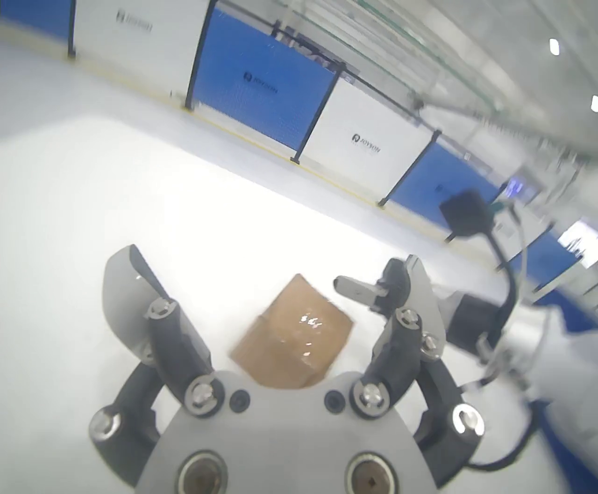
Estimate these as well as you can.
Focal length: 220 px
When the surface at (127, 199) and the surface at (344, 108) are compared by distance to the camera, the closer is the surface at (127, 199).
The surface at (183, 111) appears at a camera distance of 2.67 m.
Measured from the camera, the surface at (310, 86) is 2.51 m away.
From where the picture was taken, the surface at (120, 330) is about 0.08 m away.
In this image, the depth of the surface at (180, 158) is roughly 0.48 m.
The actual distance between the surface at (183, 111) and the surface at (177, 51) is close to 0.60 m.
